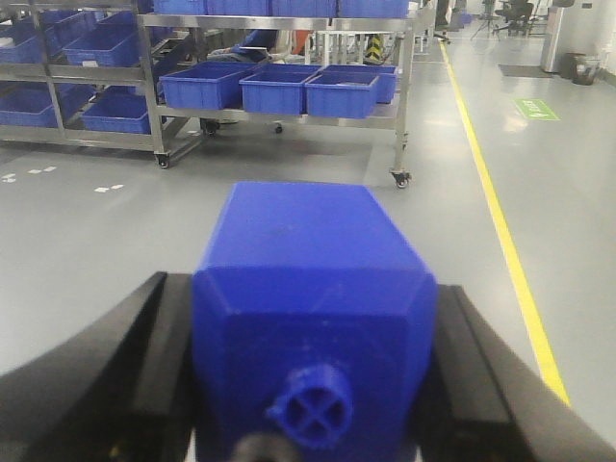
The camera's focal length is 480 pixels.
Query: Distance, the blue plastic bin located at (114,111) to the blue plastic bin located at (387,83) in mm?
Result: 1776 mm
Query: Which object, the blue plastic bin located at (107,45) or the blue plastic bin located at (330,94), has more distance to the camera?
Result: The blue plastic bin located at (107,45)
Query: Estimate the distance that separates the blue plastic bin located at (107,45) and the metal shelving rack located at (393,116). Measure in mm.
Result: 1859 mm
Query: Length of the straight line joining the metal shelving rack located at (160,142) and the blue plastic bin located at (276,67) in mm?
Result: 849 mm
